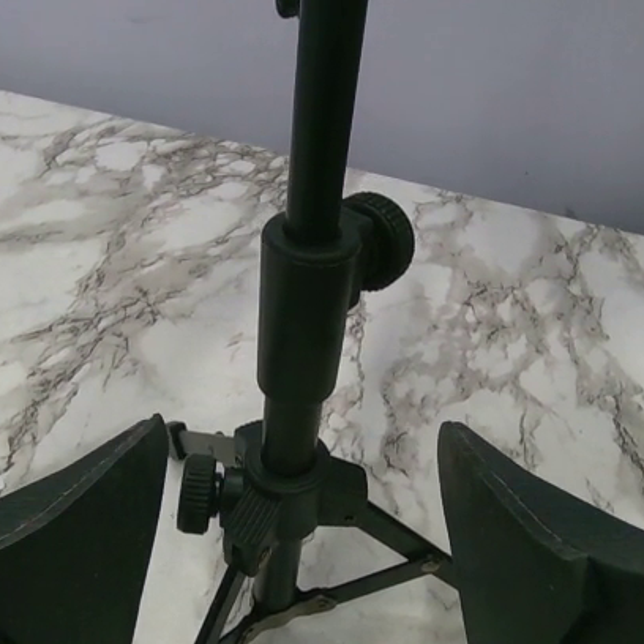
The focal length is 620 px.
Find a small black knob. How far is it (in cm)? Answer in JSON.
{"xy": [199, 488], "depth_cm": 16.4}
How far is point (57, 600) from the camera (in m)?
0.089
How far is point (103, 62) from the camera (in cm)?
58.0
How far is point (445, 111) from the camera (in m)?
0.527
